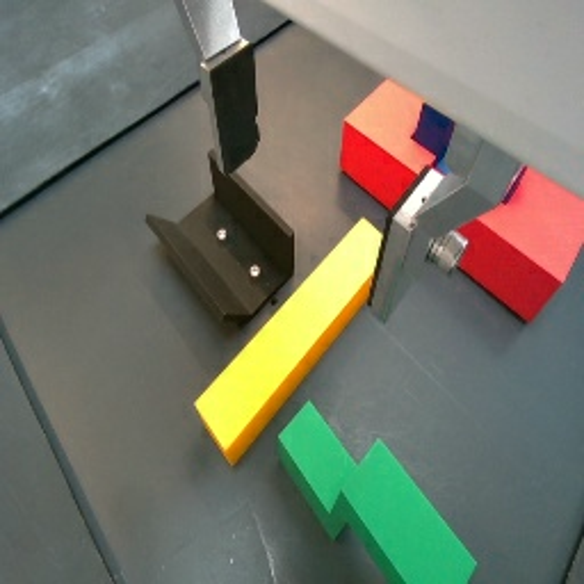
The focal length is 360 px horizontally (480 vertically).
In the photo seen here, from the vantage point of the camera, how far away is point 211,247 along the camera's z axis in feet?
1.194

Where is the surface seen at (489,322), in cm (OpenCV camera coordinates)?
(19.2, 2.2, 33.3)

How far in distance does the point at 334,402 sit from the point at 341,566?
9.2cm

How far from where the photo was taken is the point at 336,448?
0.241 metres

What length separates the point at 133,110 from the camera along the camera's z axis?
453mm

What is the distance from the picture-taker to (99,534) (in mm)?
260

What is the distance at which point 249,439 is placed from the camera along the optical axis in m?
0.277

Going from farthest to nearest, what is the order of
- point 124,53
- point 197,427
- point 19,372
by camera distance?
point 124,53, point 19,372, point 197,427

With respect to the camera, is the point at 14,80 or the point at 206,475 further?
the point at 14,80

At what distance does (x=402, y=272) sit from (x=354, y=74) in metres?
0.451

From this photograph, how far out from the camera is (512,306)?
13.08 inches

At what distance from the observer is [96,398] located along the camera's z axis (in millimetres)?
304

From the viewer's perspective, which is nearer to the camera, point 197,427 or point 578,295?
point 197,427

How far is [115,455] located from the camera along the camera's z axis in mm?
284

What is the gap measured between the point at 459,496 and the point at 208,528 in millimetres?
191

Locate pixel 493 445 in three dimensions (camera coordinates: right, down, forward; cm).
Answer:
(16.9, 9.4, 28.5)

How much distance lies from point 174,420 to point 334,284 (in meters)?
0.160

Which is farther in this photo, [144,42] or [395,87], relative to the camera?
[144,42]

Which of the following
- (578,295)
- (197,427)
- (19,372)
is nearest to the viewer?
(197,427)

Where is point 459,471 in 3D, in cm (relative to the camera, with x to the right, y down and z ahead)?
(13.7, 10.6, 27.8)

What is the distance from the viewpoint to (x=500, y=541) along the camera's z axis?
0.843 feet

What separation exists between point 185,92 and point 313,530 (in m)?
0.437

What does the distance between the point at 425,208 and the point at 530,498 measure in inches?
10.14
